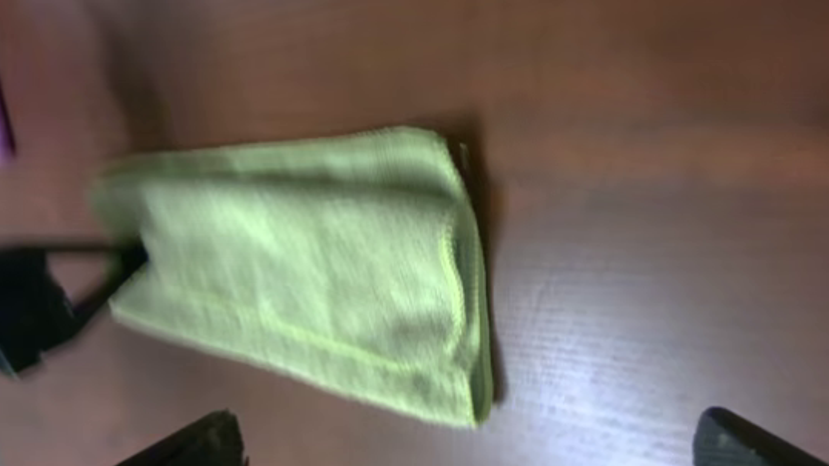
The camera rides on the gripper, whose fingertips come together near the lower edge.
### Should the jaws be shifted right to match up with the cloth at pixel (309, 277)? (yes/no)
no

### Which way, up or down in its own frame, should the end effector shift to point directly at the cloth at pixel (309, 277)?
down

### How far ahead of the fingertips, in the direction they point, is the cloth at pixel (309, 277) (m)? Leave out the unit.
0.144

